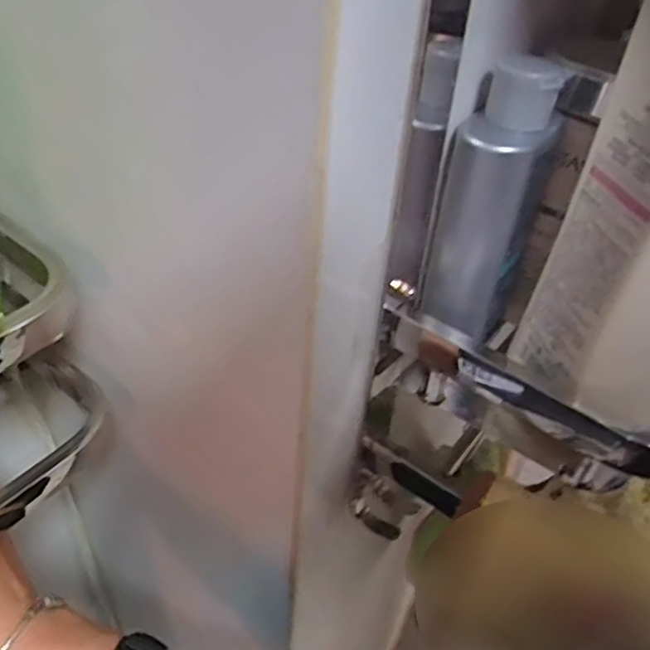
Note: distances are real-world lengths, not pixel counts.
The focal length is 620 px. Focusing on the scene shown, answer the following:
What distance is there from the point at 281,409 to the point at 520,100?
165mm

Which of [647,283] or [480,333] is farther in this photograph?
[480,333]

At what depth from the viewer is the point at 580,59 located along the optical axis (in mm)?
265

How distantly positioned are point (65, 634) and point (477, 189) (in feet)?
1.090

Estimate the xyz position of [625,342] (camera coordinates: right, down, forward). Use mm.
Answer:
(125, 7, 258)

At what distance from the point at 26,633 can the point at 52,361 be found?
6.10 inches

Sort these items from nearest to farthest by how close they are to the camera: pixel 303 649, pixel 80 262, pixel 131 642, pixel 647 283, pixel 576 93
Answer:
pixel 647 283 → pixel 576 93 → pixel 80 262 → pixel 131 642 → pixel 303 649

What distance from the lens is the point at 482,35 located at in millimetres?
248

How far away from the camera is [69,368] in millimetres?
387

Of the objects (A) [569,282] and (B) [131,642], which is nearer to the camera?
(A) [569,282]

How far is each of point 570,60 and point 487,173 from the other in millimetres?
69

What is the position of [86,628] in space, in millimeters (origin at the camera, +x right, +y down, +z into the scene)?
(-141, 180, 370)

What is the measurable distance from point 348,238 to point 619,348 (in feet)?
0.399

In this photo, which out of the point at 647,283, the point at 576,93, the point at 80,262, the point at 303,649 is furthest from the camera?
the point at 303,649

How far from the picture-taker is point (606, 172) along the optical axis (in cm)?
23.6

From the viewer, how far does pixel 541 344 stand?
284 mm

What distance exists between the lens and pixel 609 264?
237mm

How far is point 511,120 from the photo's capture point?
0.253m

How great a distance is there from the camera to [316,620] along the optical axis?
0.929 meters

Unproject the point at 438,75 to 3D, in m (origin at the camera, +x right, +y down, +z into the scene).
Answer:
(0.048, -0.104, 0.261)

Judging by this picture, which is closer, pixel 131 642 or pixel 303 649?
pixel 131 642

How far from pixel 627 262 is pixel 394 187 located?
9.1 cm

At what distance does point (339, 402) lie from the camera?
0.295 metres
